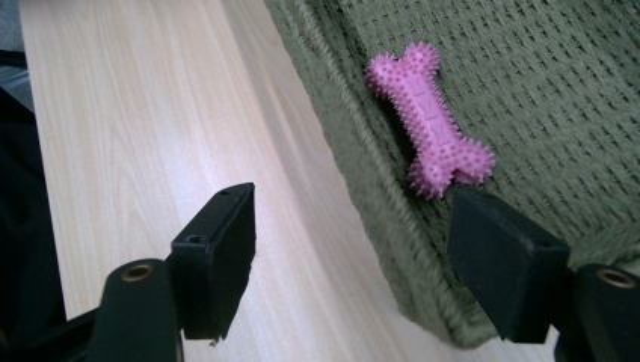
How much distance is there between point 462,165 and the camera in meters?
0.218

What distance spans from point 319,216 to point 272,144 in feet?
0.240

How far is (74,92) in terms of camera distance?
12.33 inches

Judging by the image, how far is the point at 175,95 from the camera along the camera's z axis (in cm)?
29.9

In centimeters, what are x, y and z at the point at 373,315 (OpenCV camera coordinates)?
(3.8, 9.5, 22.9)

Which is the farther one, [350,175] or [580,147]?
[580,147]

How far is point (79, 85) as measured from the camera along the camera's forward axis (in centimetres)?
31.5

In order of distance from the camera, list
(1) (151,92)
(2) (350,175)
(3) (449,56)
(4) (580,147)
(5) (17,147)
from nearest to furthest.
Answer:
(2) (350,175) → (4) (580,147) → (3) (449,56) → (1) (151,92) → (5) (17,147)

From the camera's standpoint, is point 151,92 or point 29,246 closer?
point 151,92

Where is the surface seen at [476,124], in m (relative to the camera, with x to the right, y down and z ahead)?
(0.122, -0.044, 0.256)

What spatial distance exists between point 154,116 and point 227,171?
91 millimetres

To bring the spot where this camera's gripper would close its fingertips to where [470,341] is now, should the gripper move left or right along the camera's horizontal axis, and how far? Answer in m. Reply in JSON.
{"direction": "right", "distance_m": 0.043}

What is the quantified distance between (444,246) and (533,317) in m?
0.169

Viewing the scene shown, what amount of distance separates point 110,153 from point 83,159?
0.026 meters

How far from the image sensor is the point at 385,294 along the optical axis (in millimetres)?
232

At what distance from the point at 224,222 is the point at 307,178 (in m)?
0.185

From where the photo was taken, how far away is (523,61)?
0.880 ft

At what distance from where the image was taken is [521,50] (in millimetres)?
270

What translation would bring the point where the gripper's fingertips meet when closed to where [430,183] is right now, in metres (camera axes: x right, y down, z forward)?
(0.065, -0.005, 0.105)

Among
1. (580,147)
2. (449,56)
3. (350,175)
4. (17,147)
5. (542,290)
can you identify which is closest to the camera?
(542,290)

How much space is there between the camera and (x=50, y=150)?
29.7 centimetres

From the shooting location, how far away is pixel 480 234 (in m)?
0.084

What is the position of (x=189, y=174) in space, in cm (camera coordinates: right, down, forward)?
(-10.9, -0.5, 27.5)

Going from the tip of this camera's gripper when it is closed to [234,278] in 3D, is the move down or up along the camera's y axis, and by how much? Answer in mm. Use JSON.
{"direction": "down", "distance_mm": 18}

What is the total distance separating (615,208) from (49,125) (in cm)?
47.2

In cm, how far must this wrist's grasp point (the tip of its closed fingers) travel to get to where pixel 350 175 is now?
11.0
